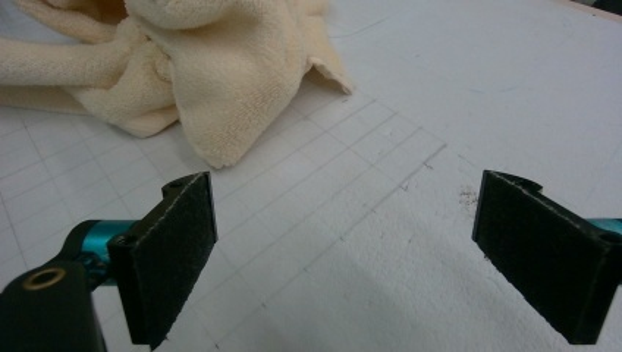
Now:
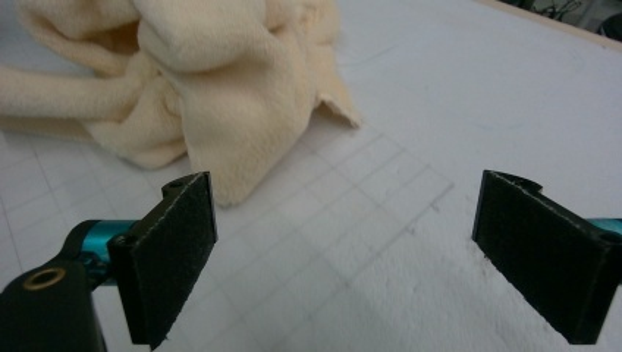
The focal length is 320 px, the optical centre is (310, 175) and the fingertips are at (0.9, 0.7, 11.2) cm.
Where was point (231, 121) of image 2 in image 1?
[221, 79]
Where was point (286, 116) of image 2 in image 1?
[277, 72]
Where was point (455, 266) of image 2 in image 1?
[449, 218]
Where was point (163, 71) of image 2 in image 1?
[152, 34]
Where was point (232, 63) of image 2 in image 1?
[221, 20]
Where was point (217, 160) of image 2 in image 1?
[209, 119]
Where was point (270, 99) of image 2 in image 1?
[260, 55]
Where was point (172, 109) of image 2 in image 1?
[162, 74]
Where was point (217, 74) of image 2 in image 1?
[206, 33]
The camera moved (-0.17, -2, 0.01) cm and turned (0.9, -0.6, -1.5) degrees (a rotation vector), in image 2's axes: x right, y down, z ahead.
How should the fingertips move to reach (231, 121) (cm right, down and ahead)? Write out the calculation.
Match in image 1: (221, 79)
Lens distortion: small
Without the rotation = (221, 79) rotated by (-0.9, 0.6, 1.5) degrees = (227, 82)
Shift in y = 82 - 121 = -39 px
Pixels from centre = 82 - 175 = -93 px
Depth = (focal length * move down - pixels from centre * move ahead) / shift = (320 * (-2) - (-93) * 0.01) / (-39) = (-640 - (-0.93)) / (-39) = -639.07 / (-39) = 16.4 cm
Right of the camera = (x - centre x) * depth / focal length = (231 - 310) * 16.4 / 320 = -4.0 cm
Down from the camera = (y - centre y) * depth / focal length = (121 - 175) * 16.4 / 320 = -2.8 cm
Offset = (right, down, depth) - fingertips = (-4.0, -2.8, 16.4) - (0.9, 0.7, 11.2) = (-4.9, -3.5, 5.2) cm
If I closed now, would that point be between the fingertips? no
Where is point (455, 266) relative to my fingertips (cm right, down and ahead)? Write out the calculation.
Match in image 1: (449, 218)
Lens distortion: small
Without the rotation = (449, 218) rotated by (-0.9, 0.6, 1.5) degrees = (452, 227)
Shift in y = 227 - 266 = -39 px
Pixels from centre = 227 - 175 = 52 px
Depth = (focal length * move down - pixels from centre * move ahead) / shift = (320 * (-2) - 52 * 0.01) / (-39) = (-640 - 0.52) / (-39) = -640.52 / (-39) = 16.4 cm
Right of the camera = (x - centre x) * depth / focal length = (455 - 310) * 16.4 / 320 = 7.4 cm
Down from the camera = (y - centre y) * depth / focal length = (266 - 175) * 16.4 / 320 = 4.7 cm
Offset = (right, down, depth) - fingertips = (7.4, 4.7, 16.4) - (0.9, 0.7, 11.2) = (6.5, 4.0, 5.2) cm
If I closed now, would that point be between the fingertips? no
